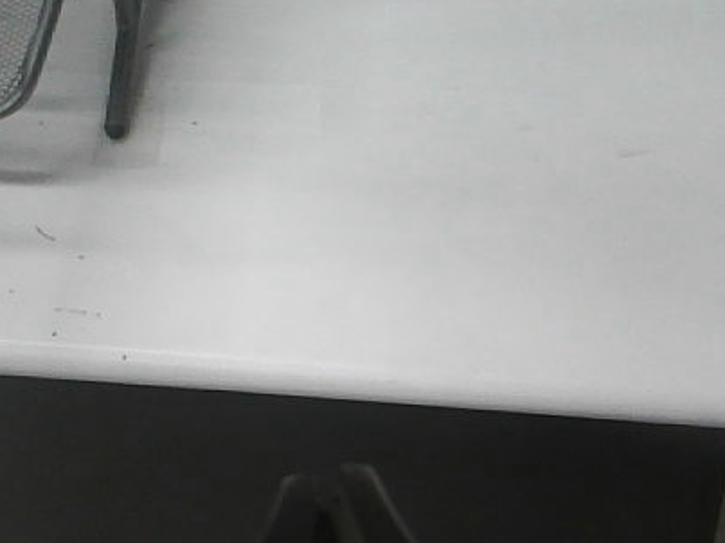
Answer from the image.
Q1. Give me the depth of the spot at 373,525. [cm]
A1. 9.4 centimetres.

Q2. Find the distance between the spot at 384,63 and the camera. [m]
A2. Looks like 0.444 metres.

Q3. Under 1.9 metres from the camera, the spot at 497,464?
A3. Yes.

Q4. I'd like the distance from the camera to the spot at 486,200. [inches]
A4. I'd estimate 16.1 inches.

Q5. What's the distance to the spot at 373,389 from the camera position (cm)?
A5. The spot at 373,389 sits about 36.9 centimetres away.

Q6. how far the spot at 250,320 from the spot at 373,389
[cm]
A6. About 6.0 centimetres apart.

